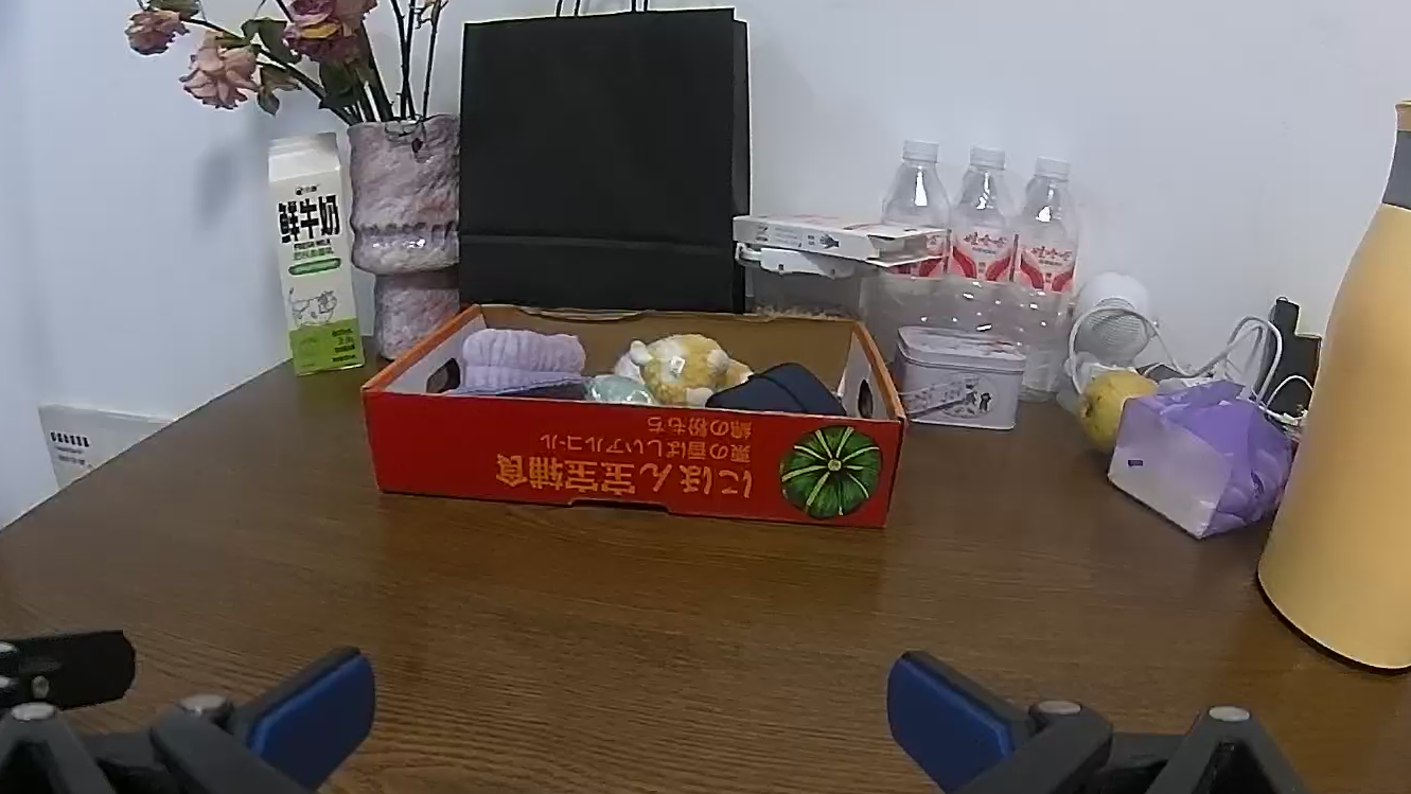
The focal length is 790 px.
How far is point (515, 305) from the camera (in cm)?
70.0
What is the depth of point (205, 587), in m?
0.393
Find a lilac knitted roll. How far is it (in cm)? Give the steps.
Location: (521, 354)
Endpoints: (461, 360), (585, 360)
Apparent span = 585 - 461 = 124 px
Actual span ≈ 9.4 cm
Distance from the camera = focal length × actual span / apparent span = 790 × 9.4 / 124 = 59.9 cm
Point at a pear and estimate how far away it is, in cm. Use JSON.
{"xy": [1109, 400], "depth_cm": 52.3}
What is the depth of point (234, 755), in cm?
7.2
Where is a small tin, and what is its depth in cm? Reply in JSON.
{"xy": [959, 363], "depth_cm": 58.4}
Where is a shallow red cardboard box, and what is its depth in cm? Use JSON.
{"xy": [632, 474], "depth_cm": 46.2}
